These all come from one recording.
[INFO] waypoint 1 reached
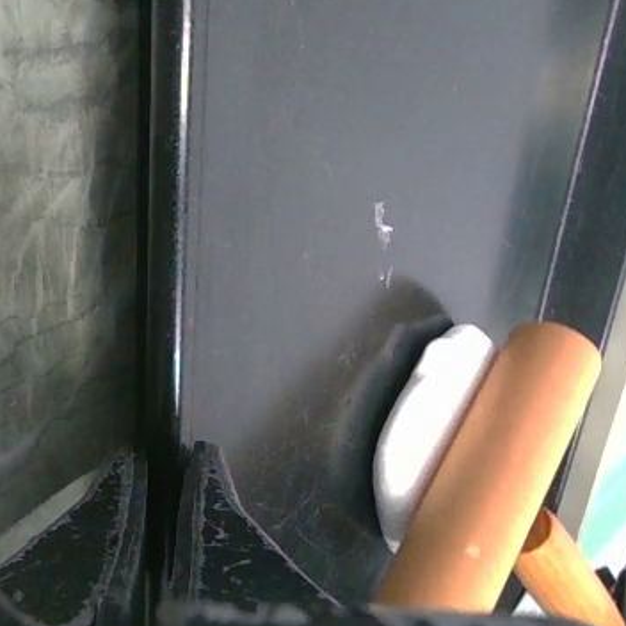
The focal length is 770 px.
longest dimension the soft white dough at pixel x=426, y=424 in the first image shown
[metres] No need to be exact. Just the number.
0.07

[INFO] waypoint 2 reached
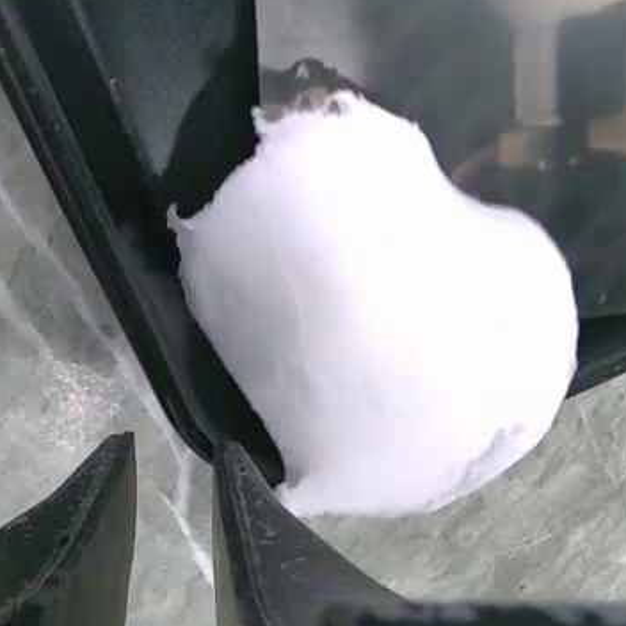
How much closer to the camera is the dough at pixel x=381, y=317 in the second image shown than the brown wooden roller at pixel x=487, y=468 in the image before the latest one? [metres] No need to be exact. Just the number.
0.09

